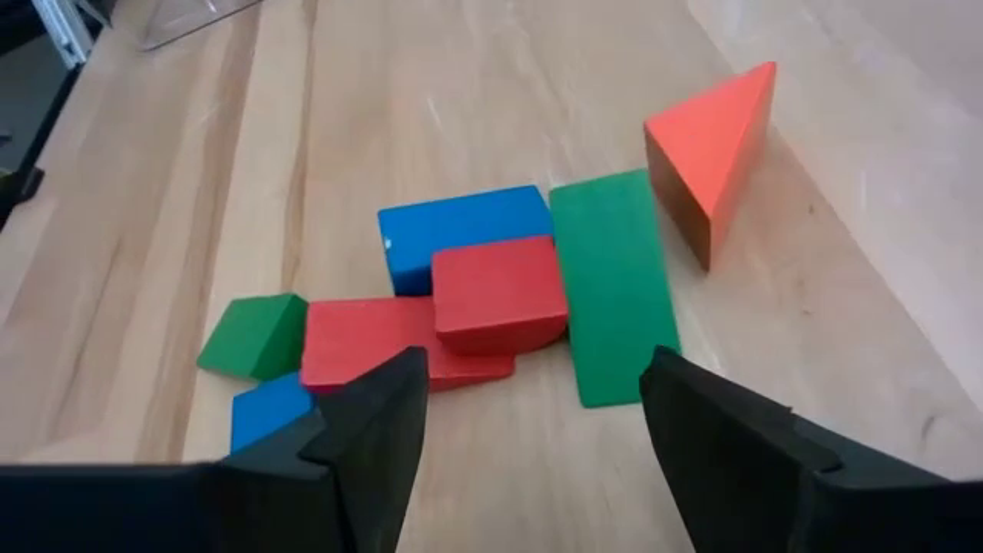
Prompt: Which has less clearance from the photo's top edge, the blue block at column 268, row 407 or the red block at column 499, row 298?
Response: the red block

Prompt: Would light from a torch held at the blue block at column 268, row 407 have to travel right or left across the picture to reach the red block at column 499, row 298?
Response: right

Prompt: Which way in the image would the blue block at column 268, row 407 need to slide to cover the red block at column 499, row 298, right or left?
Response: right

